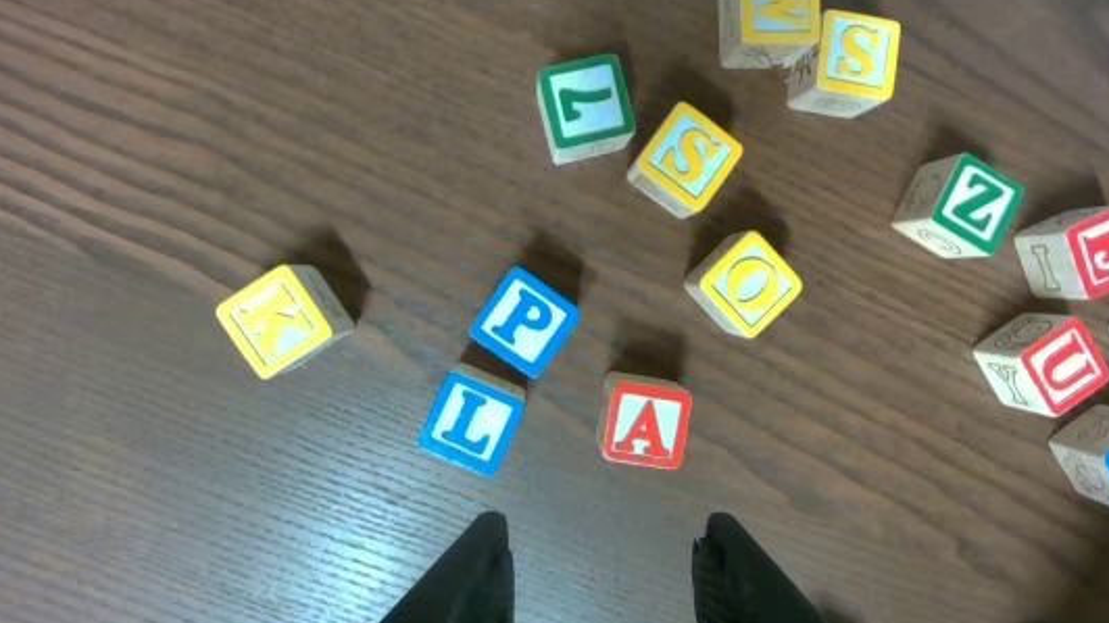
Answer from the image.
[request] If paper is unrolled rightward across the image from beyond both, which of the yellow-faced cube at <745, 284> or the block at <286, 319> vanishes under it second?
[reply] the yellow-faced cube
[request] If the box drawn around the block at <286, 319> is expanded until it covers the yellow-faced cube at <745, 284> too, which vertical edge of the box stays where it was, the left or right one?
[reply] left
